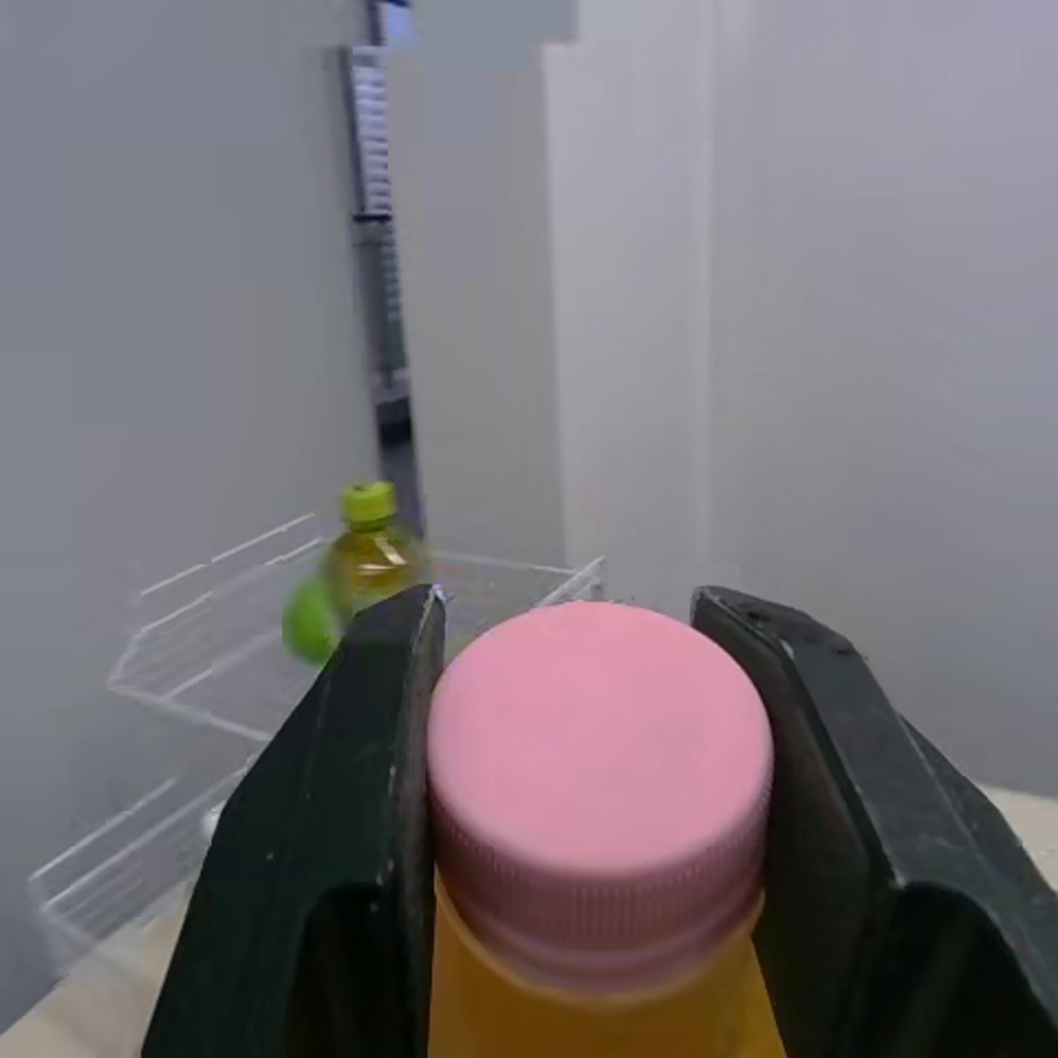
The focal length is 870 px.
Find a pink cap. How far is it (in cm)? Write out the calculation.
Location: (605, 743)
Edges: (599, 602), (599, 988)
Size in pixels = 988 − 602 = 386 px
Actual size ≈ 3.6 cm
Distance = focal length × actual size / size in pixels = 870 × 3.6 / 386 = 8.1 cm
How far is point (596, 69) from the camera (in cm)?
73.3
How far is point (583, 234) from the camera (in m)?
0.76
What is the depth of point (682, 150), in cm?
85.0
